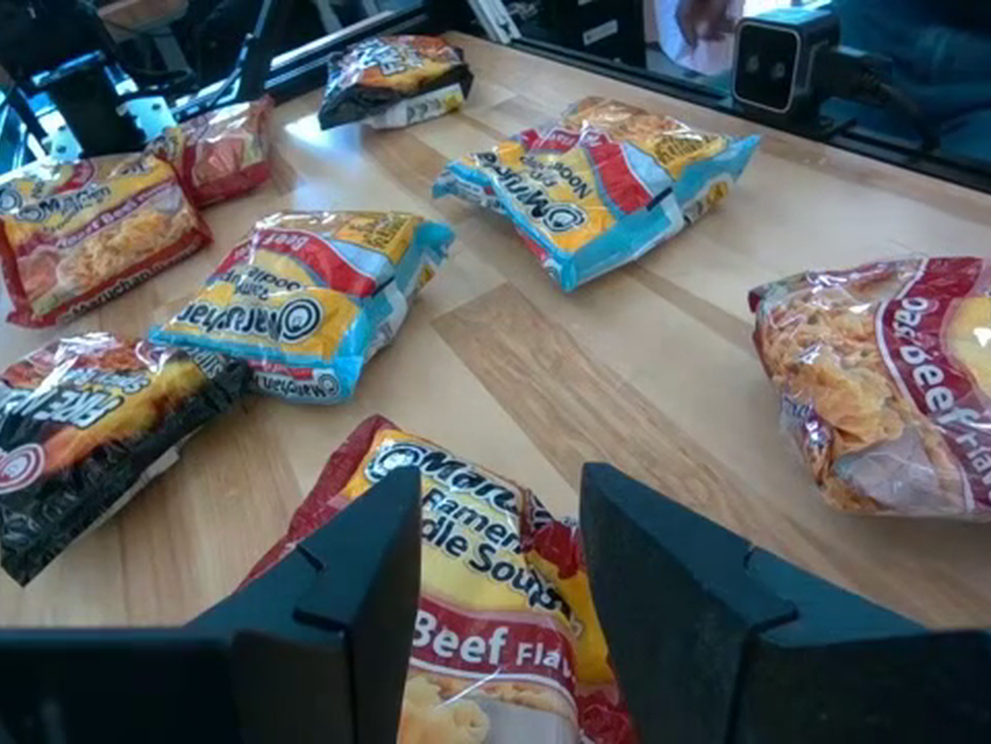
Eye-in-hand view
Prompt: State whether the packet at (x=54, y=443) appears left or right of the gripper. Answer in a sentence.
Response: To line up with the packet at (x=54, y=443), the gripper must shift left.

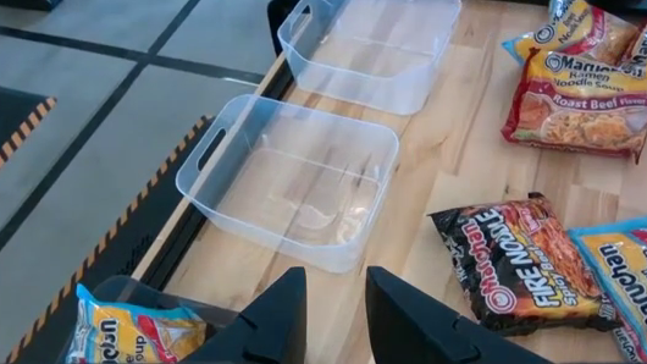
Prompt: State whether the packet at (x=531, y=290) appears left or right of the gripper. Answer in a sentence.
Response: To line up with the packet at (x=531, y=290), the gripper must shift right.

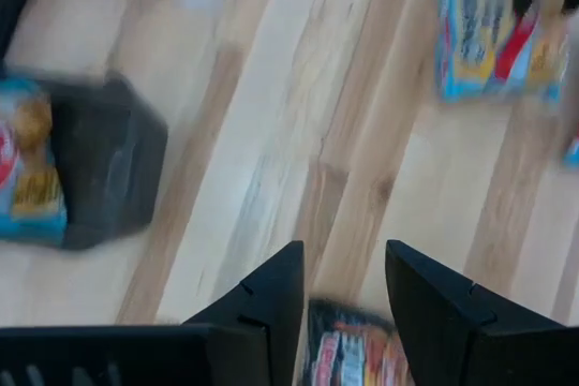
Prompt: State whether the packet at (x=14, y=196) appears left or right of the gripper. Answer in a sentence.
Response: To line up with the packet at (x=14, y=196), the gripper must shift left.

